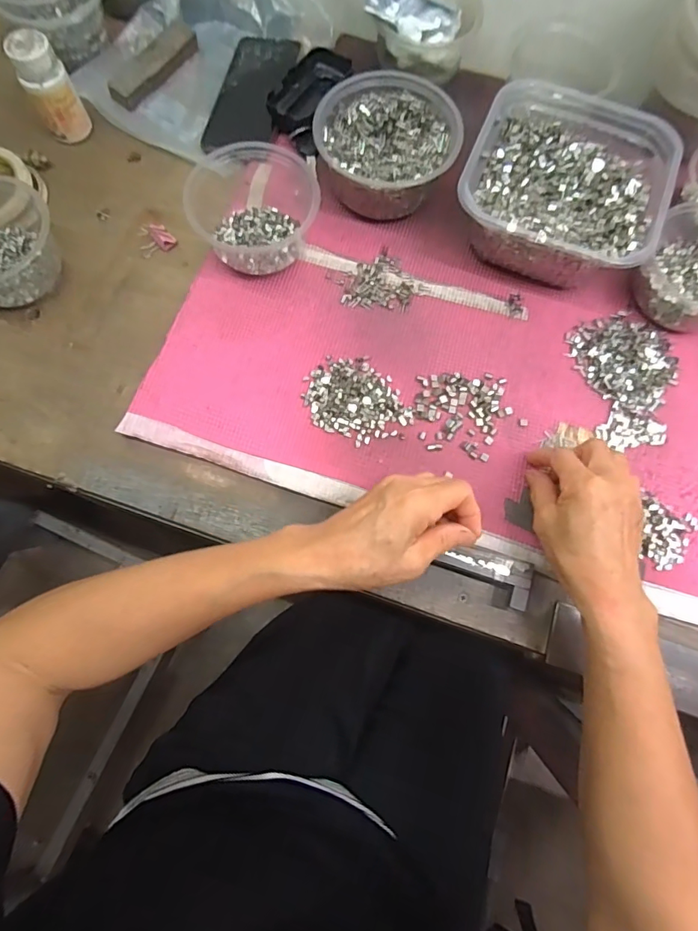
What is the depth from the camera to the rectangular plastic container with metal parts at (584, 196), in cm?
46.0
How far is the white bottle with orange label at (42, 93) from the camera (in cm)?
47.8
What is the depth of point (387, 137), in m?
0.444
